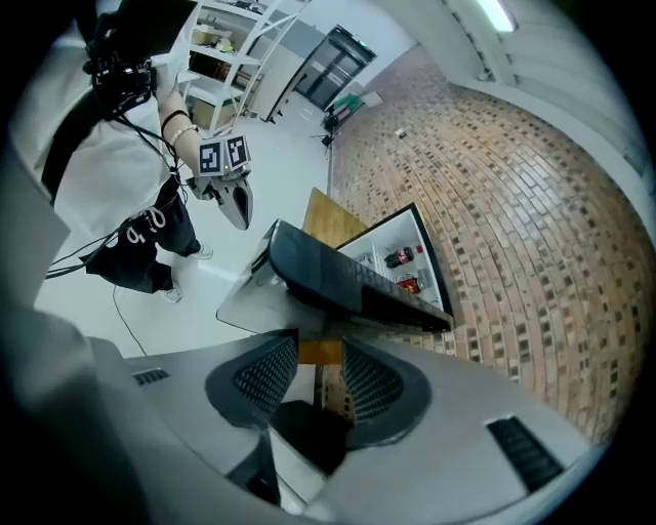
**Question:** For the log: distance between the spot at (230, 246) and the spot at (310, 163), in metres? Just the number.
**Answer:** 2.224

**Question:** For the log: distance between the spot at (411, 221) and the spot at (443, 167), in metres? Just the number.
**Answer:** 0.937

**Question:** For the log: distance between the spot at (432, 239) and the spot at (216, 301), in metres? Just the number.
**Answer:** 1.308

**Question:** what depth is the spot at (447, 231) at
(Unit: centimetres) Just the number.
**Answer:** 82.7

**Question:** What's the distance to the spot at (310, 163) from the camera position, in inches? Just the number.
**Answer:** 102.9

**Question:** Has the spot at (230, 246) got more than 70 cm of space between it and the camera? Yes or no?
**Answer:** Yes

